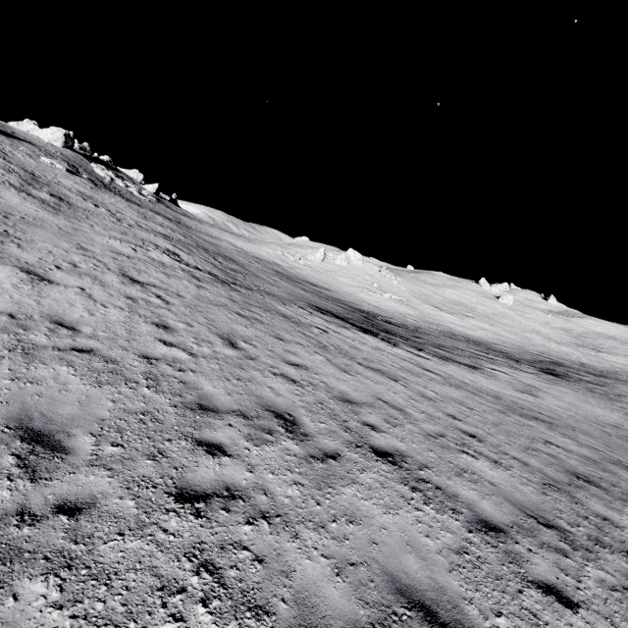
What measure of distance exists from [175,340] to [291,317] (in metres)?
7.58

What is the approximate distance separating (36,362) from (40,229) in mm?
11840

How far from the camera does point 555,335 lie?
6222 cm

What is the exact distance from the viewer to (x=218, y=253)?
28.4m

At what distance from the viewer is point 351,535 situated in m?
4.61

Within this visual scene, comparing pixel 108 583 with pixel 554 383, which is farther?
pixel 554 383

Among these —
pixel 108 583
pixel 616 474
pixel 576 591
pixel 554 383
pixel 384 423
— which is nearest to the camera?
pixel 108 583

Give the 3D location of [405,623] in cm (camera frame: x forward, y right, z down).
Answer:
(369, 108, 363)

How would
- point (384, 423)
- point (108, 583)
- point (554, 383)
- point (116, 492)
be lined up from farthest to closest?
point (554, 383)
point (384, 423)
point (116, 492)
point (108, 583)

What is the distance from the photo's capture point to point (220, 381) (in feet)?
24.8

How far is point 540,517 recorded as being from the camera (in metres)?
6.55

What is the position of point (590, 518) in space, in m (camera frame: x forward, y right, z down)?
(7.16, 6.30, 4.67)

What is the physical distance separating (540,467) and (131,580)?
33.4ft

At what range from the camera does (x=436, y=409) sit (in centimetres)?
1059

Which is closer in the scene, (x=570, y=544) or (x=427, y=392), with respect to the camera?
(x=570, y=544)

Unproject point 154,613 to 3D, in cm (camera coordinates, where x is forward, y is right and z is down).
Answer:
(303, -154, 289)

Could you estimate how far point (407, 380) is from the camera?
1270cm

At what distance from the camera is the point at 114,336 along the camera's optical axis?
788 cm

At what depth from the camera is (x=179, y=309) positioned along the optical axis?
11.1 metres

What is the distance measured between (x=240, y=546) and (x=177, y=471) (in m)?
1.46

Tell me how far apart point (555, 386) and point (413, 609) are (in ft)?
81.4

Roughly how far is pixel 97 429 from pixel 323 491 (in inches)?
148

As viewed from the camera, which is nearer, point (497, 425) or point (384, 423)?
point (384, 423)
